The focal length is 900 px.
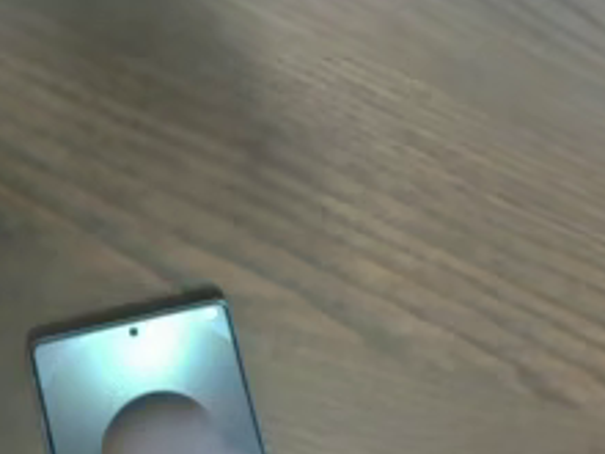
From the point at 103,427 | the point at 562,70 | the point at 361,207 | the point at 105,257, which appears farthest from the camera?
the point at 562,70

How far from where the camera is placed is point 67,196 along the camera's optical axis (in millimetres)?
350

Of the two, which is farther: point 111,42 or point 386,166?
point 386,166

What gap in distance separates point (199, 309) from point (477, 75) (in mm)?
196

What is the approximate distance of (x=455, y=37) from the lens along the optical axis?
1.477 feet

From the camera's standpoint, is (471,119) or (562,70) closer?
(471,119)

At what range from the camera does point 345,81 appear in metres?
0.416

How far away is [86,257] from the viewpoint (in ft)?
1.137

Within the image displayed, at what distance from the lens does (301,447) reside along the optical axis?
361mm

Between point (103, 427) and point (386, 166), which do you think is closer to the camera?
point (103, 427)

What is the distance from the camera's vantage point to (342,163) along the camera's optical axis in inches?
15.87

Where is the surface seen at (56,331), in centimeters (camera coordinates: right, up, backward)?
(-9.1, -3.8, -33.5)

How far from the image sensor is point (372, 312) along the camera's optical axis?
0.390m

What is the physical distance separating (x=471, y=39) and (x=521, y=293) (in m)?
0.132

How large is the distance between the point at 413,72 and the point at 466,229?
0.265 feet

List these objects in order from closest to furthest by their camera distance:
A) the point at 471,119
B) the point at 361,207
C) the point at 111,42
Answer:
the point at 111,42 → the point at 361,207 → the point at 471,119

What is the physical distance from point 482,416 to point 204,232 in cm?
14.8

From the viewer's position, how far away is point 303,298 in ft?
1.241

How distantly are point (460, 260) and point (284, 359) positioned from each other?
3.99 inches

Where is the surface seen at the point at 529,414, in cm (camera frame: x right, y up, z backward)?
(10.4, -8.5, -40.8)

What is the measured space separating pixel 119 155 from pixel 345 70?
117mm

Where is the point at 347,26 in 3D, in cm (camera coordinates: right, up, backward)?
(2.2, 9.6, -42.5)

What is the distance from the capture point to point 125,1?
0.381 meters
